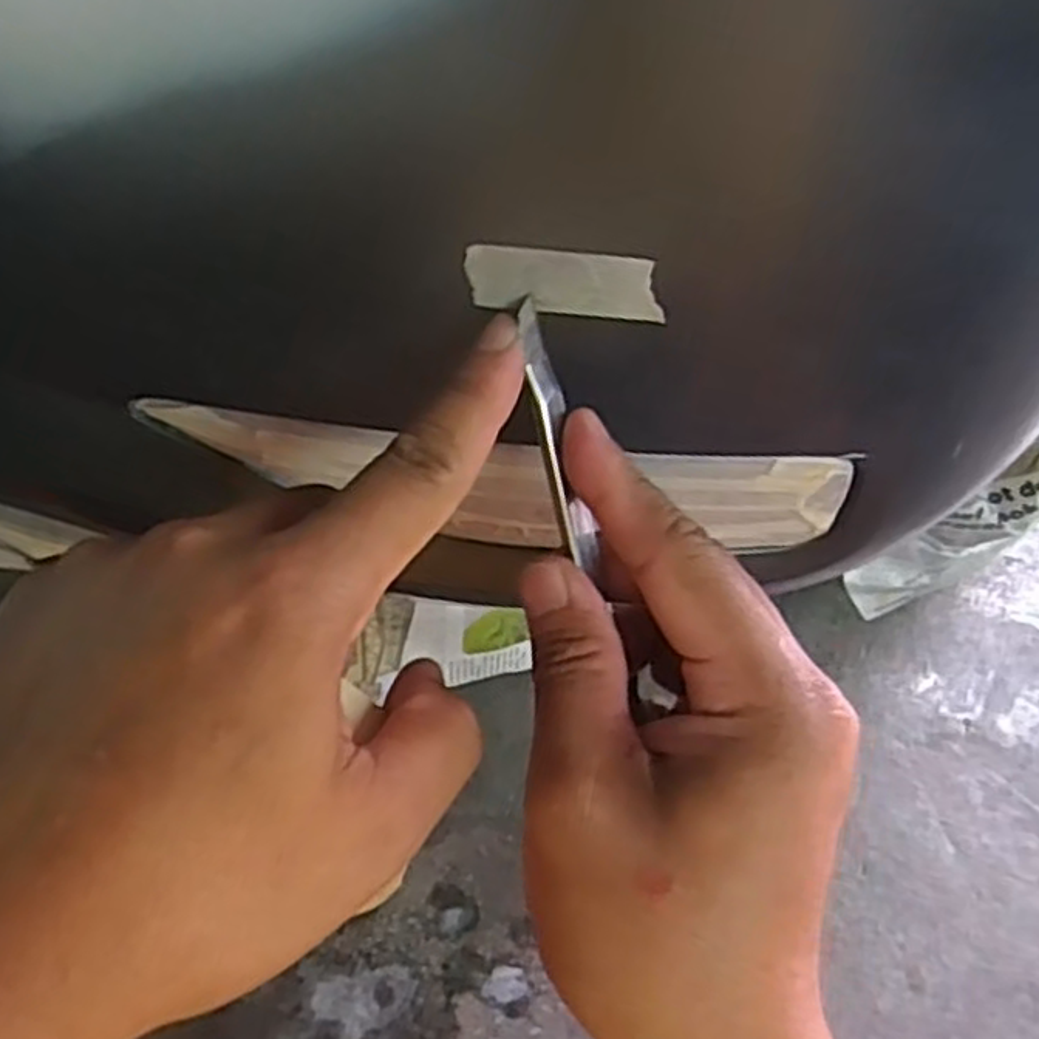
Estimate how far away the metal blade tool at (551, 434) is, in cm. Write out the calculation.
Opposite edges: (521, 300), (590, 576)
True span across the view: about 7.3 cm
Span in pixels = sqrt((590 - 521)^2 + (576 - 300)^2) = 284 px
Focal length: about 1010 px
Distance from the camera = focal length * true span / span in pixels = 1010 * 7.3 / 284 = 26.0 cm
